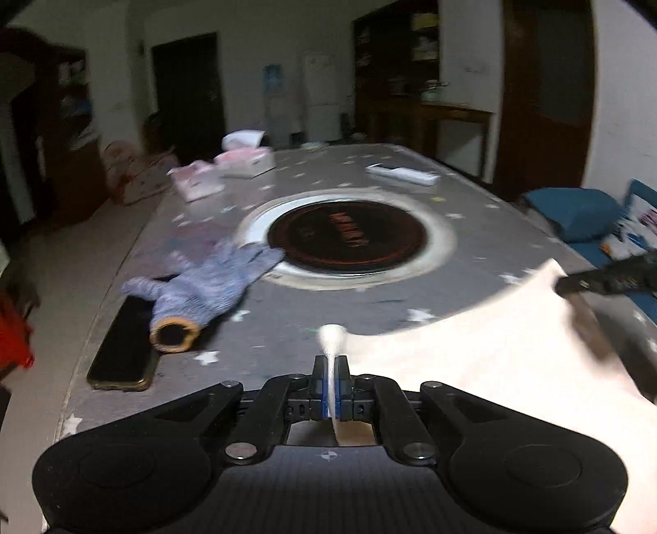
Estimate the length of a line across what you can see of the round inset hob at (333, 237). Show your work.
Real size ≈ 22.7 cm
Opposite edges: (267, 237), (426, 237)
Apparent size = 426 - 267 = 159 px
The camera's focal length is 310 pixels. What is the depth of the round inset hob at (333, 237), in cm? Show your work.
Depth = focal length · real size / apparent size = 310 · 22.7 / 159 = 44.3 cm
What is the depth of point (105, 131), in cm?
268.8
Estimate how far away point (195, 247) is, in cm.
41.3
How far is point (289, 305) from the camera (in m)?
0.30
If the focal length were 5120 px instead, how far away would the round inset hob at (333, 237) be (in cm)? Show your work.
Depth = focal length · real size / apparent size = 5120 · 22.7 / 159 = 731.0 cm
